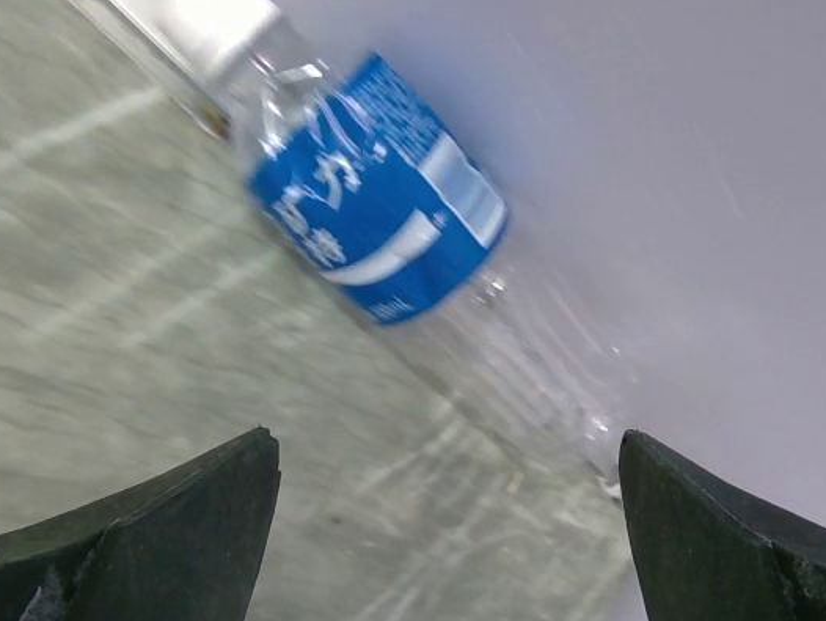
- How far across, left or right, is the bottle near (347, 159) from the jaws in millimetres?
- Left 31 millimetres
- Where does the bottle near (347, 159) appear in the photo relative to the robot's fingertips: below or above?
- Above
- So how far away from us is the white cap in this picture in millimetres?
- 170 millimetres
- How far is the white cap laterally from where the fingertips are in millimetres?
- Left 68 millimetres
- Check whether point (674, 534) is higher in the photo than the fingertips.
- No
